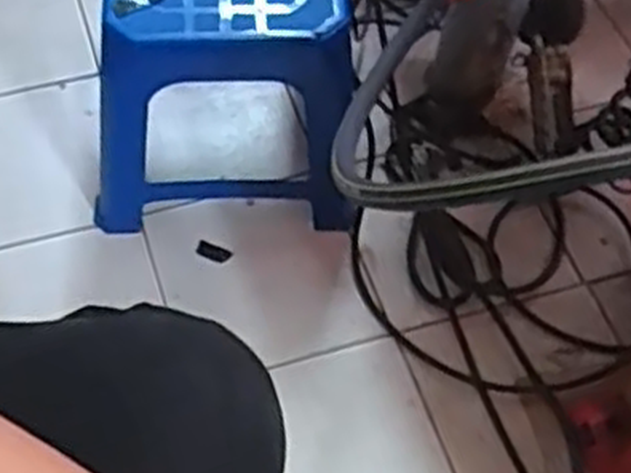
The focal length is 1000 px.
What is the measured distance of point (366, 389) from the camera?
3.133 ft

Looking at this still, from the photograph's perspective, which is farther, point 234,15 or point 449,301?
point 449,301

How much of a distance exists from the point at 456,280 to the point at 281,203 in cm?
19.1

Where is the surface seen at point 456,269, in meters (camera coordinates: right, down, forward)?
(0.138, 0.032, 1.015)

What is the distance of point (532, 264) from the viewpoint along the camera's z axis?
1.04 metres

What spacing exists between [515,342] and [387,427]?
15.1cm

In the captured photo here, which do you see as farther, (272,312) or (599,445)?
(272,312)

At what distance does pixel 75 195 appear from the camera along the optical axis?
105.4cm

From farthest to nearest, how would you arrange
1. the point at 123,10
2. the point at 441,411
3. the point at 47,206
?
the point at 47,206
the point at 441,411
the point at 123,10

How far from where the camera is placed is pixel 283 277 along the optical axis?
102.1 centimetres

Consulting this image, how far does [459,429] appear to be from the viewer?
93.5 cm

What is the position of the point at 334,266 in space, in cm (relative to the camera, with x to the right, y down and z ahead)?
(1.9, 2.9, 102.3)

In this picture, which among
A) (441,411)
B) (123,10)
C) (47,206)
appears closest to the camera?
(123,10)

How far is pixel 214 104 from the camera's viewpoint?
1.12 metres

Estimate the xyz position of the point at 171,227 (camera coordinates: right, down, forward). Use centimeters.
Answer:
(-14.9, -0.9, 103.5)

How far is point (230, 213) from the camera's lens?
3.425 feet

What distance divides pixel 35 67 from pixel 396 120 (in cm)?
42.5

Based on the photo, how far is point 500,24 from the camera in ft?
3.40

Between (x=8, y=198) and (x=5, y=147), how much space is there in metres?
0.07

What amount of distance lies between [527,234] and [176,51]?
16.55 inches

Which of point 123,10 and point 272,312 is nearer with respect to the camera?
point 123,10

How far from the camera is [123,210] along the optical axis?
102.0 cm

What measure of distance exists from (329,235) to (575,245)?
0.25m
